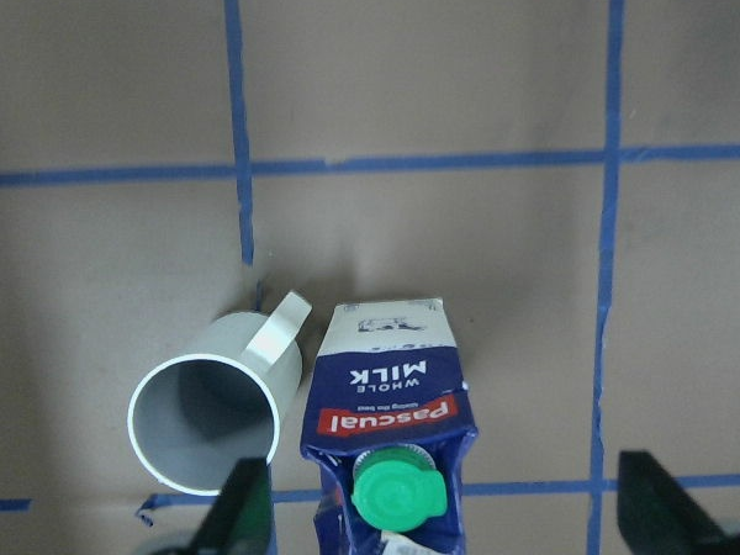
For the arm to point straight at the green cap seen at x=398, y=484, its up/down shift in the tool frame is 0.031m down.
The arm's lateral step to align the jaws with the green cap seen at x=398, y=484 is 0.011m to the left.
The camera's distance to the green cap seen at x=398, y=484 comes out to 0.211m.
